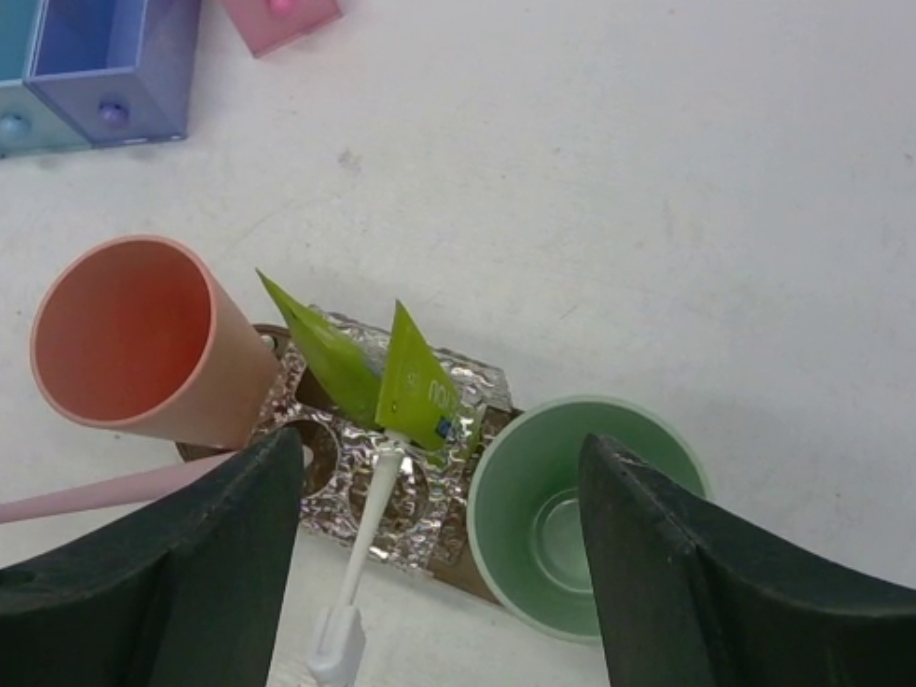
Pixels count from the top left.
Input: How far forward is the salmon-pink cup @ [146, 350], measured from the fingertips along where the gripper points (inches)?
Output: 6.7 in.
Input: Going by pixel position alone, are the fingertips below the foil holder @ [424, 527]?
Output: No.
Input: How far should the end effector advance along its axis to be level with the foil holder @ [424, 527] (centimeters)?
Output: 6.7 cm.
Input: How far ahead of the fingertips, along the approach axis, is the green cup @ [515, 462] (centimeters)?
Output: 8.0 cm.
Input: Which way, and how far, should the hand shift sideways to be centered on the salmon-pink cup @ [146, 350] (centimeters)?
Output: Left 15.8 cm.
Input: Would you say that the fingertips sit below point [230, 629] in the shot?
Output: No.
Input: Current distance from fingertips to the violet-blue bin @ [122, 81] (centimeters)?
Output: 43.6 cm.
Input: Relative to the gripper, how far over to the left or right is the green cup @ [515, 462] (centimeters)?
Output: Right 2.9 cm.
